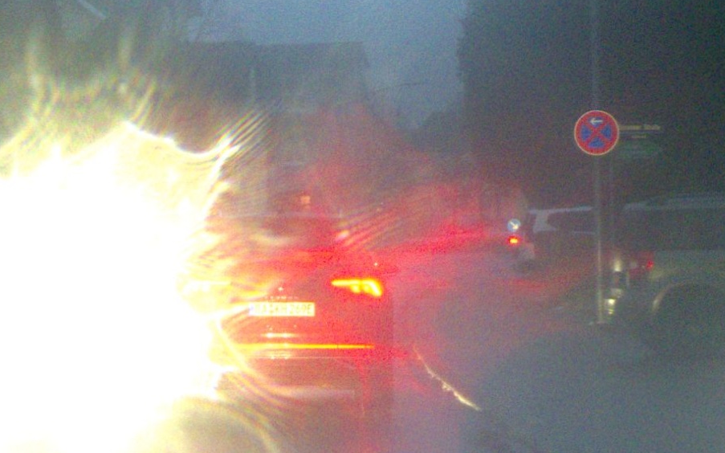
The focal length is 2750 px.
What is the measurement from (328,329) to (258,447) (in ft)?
3.41

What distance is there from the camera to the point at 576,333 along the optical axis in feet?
122

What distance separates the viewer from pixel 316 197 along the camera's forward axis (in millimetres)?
20919

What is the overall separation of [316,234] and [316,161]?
58 cm

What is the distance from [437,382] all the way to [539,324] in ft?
52.5

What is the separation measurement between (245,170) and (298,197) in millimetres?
454

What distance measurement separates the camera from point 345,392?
20.9 meters

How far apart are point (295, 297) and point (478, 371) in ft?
4.93

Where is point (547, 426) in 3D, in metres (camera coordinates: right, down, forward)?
(1.30, 1.39, 19.29)

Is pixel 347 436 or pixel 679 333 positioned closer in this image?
pixel 347 436

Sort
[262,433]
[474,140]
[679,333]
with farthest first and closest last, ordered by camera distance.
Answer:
[474,140] > [679,333] > [262,433]

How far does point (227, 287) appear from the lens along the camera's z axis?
21.1 m

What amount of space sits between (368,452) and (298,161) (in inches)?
89.4

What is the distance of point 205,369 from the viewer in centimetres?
2100

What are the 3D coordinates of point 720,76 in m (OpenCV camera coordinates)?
(4.92, -2.04, 37.95)

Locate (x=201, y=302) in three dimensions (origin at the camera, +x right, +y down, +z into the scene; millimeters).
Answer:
(-1230, 575, 21042)

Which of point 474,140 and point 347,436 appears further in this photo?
point 474,140

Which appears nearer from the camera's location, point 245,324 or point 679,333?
point 245,324

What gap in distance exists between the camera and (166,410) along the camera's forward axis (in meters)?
21.0

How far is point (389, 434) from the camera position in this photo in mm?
21052

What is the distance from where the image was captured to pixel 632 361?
1452 inches

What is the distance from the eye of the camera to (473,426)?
68.9 ft

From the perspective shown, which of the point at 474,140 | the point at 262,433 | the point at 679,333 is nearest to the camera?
the point at 262,433
